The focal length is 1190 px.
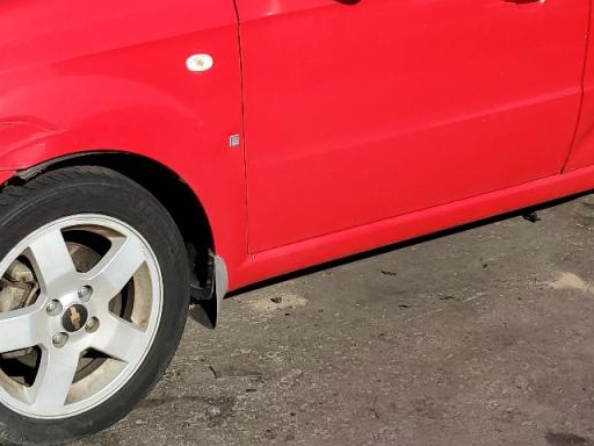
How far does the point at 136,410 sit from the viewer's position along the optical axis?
3199 mm

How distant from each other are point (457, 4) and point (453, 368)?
1.03m

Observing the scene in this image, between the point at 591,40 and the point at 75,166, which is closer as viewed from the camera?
the point at 75,166

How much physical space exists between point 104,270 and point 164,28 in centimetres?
60

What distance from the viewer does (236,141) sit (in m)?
3.05

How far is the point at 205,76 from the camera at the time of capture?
2938 mm

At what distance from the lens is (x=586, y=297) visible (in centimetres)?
398

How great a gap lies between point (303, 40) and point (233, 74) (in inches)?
9.2

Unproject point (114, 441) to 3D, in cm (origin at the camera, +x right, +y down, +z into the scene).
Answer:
(-46, 54, 304)

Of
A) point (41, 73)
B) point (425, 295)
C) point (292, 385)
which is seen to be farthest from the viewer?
point (425, 295)

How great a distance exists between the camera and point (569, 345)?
364cm

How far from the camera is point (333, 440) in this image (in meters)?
3.07

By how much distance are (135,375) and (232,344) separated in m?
0.57

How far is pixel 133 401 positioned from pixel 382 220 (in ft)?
3.01

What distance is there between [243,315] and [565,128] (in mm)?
1177

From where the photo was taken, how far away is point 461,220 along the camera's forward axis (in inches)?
147

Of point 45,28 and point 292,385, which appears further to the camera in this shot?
point 292,385

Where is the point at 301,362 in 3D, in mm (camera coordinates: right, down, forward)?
(8, 393, 3465)

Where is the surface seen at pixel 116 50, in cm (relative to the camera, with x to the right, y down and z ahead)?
(-43, -41, 279)

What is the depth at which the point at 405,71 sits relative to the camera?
3.33 m

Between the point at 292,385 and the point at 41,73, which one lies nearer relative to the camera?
the point at 41,73

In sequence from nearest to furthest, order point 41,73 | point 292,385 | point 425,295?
point 41,73
point 292,385
point 425,295

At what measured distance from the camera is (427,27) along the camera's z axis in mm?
3340
